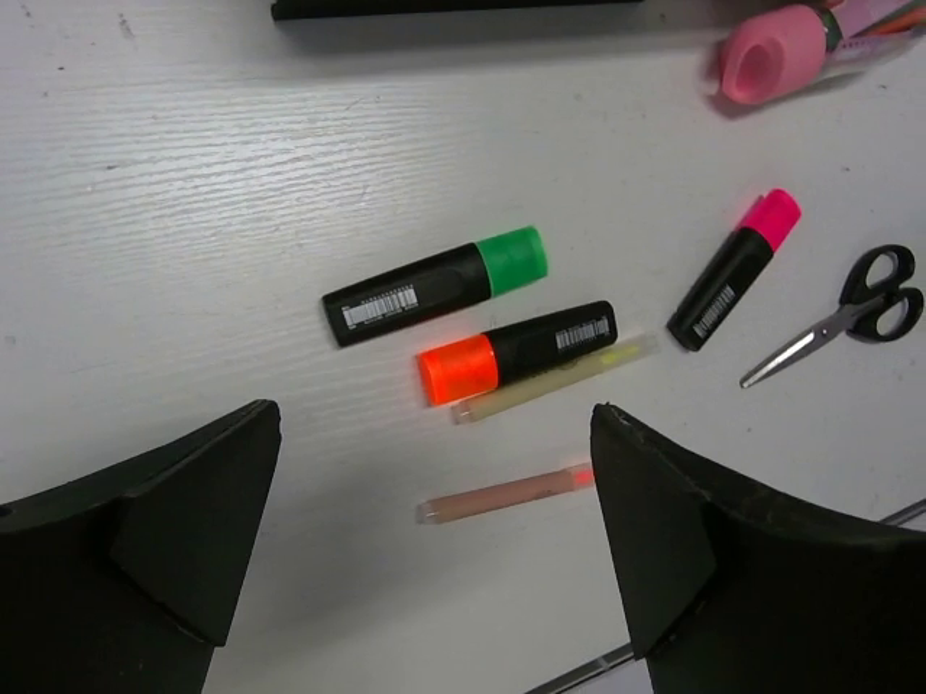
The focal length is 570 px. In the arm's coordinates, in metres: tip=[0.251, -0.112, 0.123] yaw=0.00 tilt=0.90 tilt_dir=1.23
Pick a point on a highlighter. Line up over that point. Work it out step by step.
Highlighter: pixel (497, 357)
Going straight down, the gripper lands at: (343, 376)
Gap right in the image ~ 0.067 m
Gap up in the image ~ 0.007 m
Image right, in the arm's axes = (cos(yaw), sin(yaw)) = (cos(0.00), sin(0.00)) = (1.000, 0.000)
Image up, in the arm's axes = (-sin(yaw), cos(yaw)) = (0.000, 1.000)
Move = gap right * image right + gap up * image up = 0.067 * (1.000, 0.000) + 0.007 * (0.000, 1.000) = (0.067, 0.007) m
Goal = tip + move = (0.251, -0.112) + (0.067, 0.007) = (0.318, -0.105) m
Length of the move = sqrt(0.067**2 + 0.007**2) = 0.067 m
Lined up already (within 0.02 m)? 0.067 >= 0.02, so no
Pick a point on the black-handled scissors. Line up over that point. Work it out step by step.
Black-handled scissors: pixel (865, 302)
Going straight down, the gripper lands at: (343, 376)
Gap right in the image ~ 0.340 m
Gap up in the image ~ 0.036 m
Image right, in the arm's axes = (cos(yaw), sin(yaw)) = (cos(0.00), sin(0.00)) = (1.000, 0.000)
Image up, in the arm's axes = (-sin(yaw), cos(yaw)) = (0.000, 1.000)
Move = gap right * image right + gap up * image up = 0.340 * (1.000, 0.000) + 0.036 * (0.000, 1.000) = (0.340, 0.036) m
Goal = tip + move = (0.251, -0.112) + (0.340, 0.036) = (0.591, -0.076) m
Length of the move = sqrt(0.340**2 + 0.036**2) = 0.342 m
Lined up already (within 0.02 m)? 0.342 >= 0.02, so no
